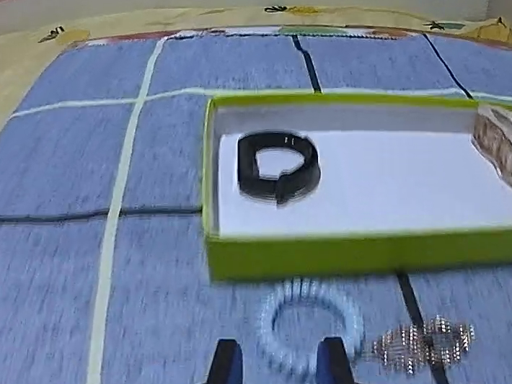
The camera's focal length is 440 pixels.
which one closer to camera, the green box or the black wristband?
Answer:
The green box
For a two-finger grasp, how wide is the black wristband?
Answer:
Around 5.1 cm
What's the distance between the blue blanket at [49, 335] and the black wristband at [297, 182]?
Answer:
Around 16.9 cm
